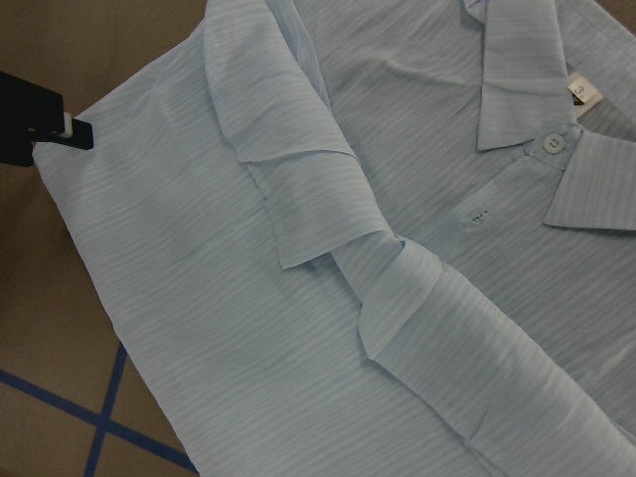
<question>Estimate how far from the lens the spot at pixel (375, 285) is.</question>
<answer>30.9 cm.</answer>
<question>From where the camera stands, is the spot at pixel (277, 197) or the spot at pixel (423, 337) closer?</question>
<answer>The spot at pixel (423, 337).</answer>
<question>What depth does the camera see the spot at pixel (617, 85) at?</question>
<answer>29.4 cm.</answer>
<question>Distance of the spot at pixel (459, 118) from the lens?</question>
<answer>31.7 cm.</answer>
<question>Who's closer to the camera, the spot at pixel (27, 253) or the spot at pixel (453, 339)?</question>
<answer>The spot at pixel (453, 339).</answer>
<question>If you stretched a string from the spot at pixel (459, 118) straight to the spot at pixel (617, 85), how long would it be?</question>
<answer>9.9 cm.</answer>
